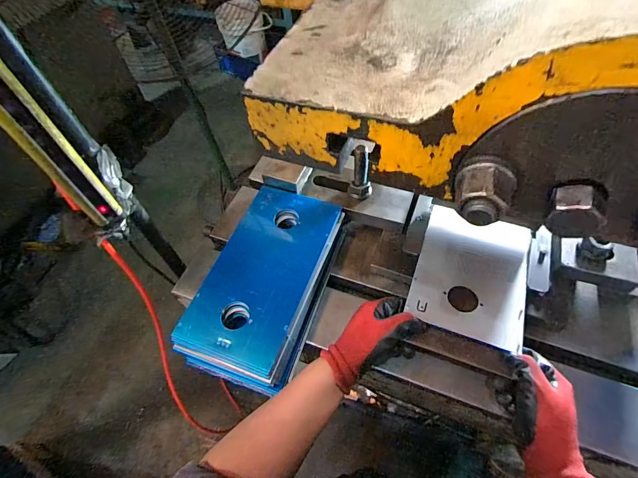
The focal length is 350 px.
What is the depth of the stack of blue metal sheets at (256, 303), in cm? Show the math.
Edge pixels: (300, 194), (222, 378)
Real size ≈ 30.5 cm
Size in pixels = √((300 - 222)² + (378 - 194)²) = 200 px
Depth = focal length × real size / size in pixels = 350 × 30.5 / 200 = 53.4 cm
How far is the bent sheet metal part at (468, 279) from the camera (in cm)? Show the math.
Edge pixels: (415, 265), (526, 297)
Real size ≈ 16.8 cm
Size in pixels = √((526 - 415)² + (297 - 265)²) = 116 px
Depth = focal length × real size / size in pixels = 350 × 16.8 / 116 = 50.7 cm
